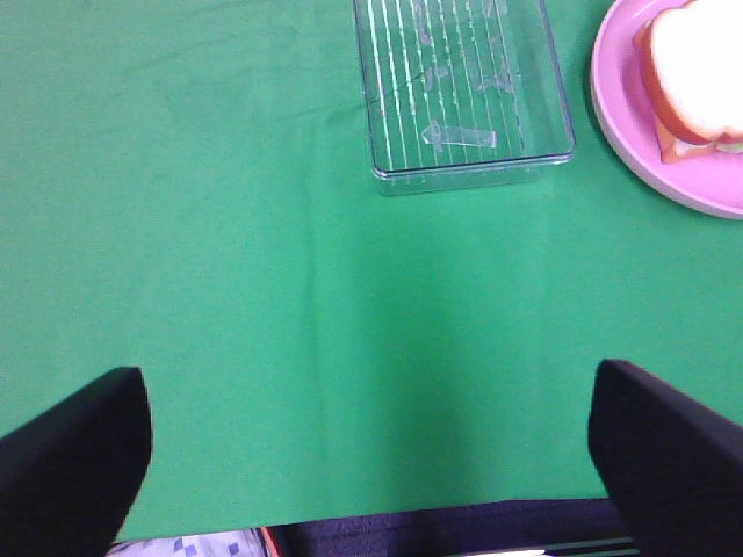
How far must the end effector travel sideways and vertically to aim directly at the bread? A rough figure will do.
Right: 22 cm, then up: 6 cm.
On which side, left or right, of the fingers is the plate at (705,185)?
Right.
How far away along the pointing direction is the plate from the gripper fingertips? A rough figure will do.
Approximately 29 cm.
